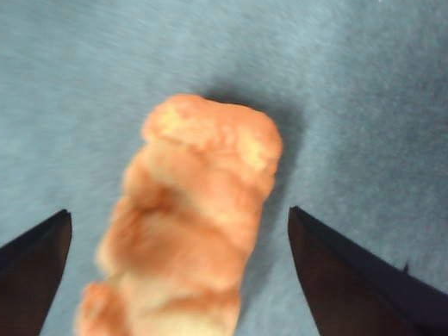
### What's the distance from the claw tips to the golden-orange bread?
0.7 in

